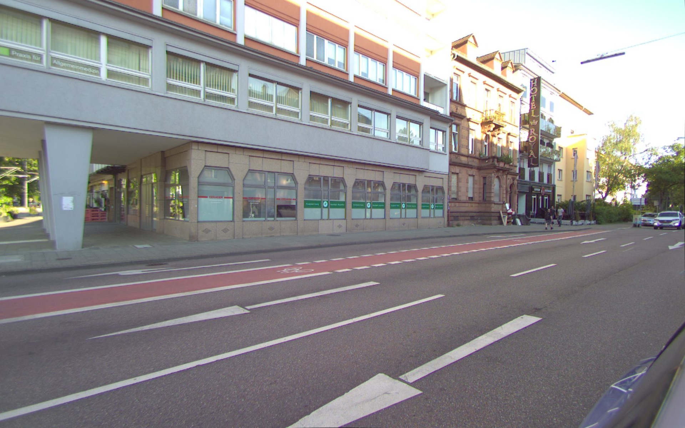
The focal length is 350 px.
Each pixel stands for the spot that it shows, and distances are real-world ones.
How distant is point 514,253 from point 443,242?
14.0ft

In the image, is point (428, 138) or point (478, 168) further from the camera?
point (478, 168)

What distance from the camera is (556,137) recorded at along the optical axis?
4255cm

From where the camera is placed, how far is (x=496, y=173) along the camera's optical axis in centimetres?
3016

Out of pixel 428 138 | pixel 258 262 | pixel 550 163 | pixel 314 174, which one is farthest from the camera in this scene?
pixel 550 163

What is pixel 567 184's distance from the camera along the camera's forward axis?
1799 inches

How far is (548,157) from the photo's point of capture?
40.5m

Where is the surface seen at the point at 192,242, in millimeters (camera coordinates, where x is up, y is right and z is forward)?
(-1236, -5659, 13806)

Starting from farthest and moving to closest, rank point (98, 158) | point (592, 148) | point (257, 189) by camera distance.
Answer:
point (592, 148) > point (98, 158) > point (257, 189)

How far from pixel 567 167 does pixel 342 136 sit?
39380 millimetres

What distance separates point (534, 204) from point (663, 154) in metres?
19.3

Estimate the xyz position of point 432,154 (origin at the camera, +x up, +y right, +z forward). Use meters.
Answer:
(3.82, 6.80, 25.55)

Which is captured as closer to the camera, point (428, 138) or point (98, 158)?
point (98, 158)

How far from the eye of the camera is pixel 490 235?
70.8ft

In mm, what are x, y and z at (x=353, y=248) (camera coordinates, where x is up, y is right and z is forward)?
(-1461, 596, 13910)

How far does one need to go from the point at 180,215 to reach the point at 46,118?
272 inches

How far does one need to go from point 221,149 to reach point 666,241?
21452 mm

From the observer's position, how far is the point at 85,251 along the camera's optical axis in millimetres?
11268

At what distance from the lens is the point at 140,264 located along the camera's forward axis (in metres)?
10.1

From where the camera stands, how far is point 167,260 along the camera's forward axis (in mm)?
10867

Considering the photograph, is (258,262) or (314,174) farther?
(314,174)

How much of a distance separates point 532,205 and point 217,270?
123 feet

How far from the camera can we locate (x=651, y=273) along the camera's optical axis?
843cm
